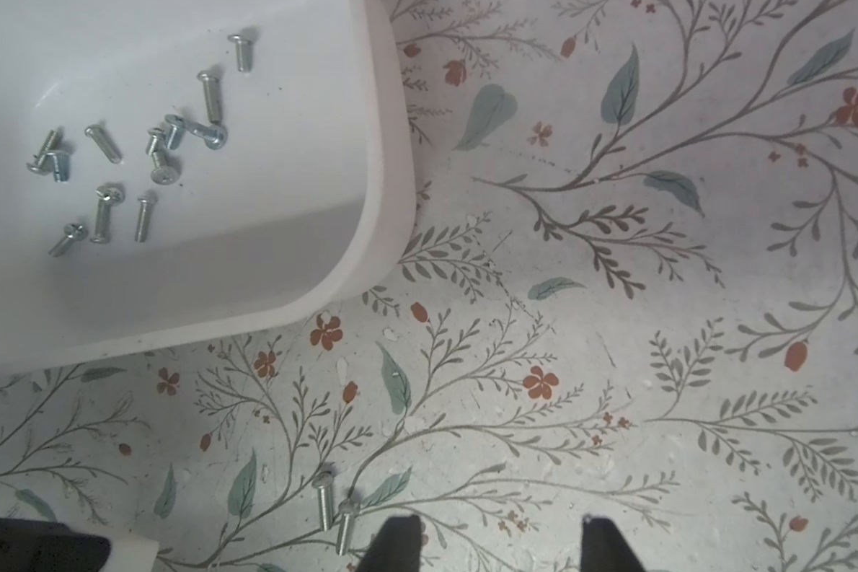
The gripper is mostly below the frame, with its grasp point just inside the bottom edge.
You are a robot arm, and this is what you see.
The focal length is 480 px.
**Question:** Estimate the left/right move needed to align the gripper with the short screw @ (208, 77). Report lengths in inches. Number only. Use signs: + is right.
**Answer:** -5.8

**Question:** If the gripper moves 3.8 in in the direction it points, is it still short of the short screw @ (208, 77), or not?
**Answer:** Yes.

